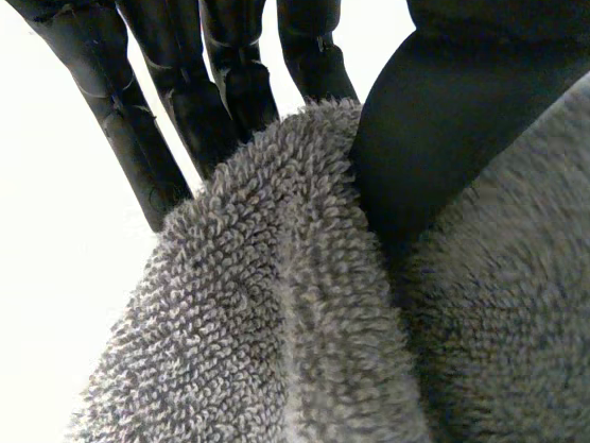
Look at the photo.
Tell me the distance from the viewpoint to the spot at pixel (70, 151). About 0.596 metres.
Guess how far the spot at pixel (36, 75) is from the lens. Roughly 0.560 metres from the viewpoint.
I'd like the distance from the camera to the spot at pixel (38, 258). It's 0.596 metres away.
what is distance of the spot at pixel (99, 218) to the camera Depth: 0.630 metres.
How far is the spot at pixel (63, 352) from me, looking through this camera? Depth: 0.633 metres.
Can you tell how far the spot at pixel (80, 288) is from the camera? Depth: 0.631 metres.
